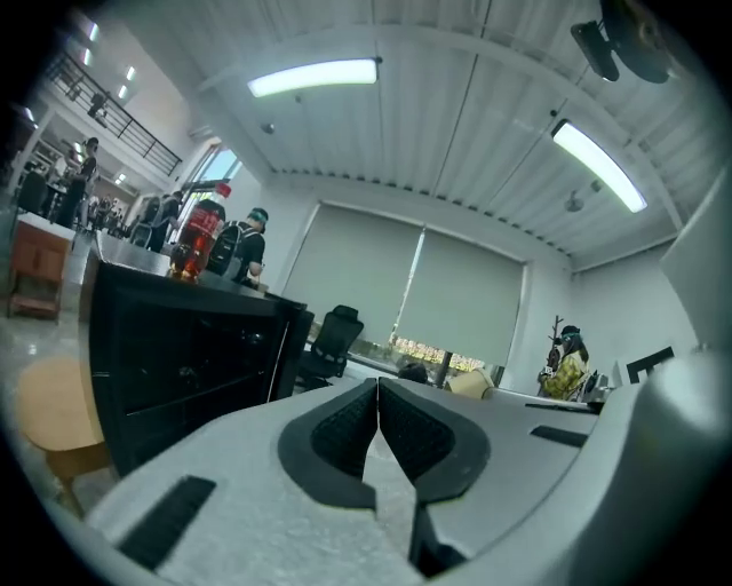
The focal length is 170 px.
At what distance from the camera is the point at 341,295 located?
7.565 feet

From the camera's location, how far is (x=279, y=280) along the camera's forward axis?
223.7cm

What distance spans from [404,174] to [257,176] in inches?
93.21

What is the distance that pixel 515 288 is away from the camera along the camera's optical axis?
2173mm

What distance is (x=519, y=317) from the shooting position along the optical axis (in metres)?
2.102

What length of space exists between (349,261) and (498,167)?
2.100m

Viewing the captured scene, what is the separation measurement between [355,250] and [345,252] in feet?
0.437

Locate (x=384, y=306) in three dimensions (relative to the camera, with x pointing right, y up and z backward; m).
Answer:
(0.198, -0.175, -2.256)

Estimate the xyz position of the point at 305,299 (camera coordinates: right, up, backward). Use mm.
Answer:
(-891, -90, -2327)

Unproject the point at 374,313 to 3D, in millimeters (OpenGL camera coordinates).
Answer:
(63, -265, -2253)

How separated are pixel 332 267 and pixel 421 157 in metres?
1.764

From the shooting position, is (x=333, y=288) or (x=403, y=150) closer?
(x=403, y=150)

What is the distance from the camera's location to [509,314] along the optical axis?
2.133 meters

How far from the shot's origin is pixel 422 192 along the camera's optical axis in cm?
214.8

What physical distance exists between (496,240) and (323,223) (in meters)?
2.562

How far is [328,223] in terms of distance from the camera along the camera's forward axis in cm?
246.5

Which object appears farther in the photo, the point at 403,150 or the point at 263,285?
the point at 263,285

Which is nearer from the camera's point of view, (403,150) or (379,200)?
(403,150)

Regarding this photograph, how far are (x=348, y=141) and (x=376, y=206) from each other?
93.1 centimetres

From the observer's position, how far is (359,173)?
6.956 ft

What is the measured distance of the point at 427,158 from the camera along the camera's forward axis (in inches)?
61.76
